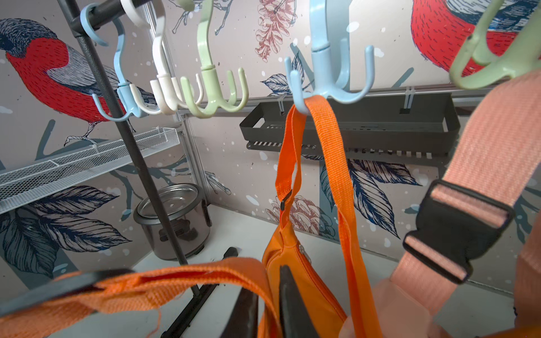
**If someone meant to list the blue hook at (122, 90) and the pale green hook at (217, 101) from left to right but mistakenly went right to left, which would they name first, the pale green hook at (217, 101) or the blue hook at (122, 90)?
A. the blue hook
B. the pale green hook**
B.

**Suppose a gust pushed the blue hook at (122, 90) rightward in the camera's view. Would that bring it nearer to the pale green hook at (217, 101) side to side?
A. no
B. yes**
B.

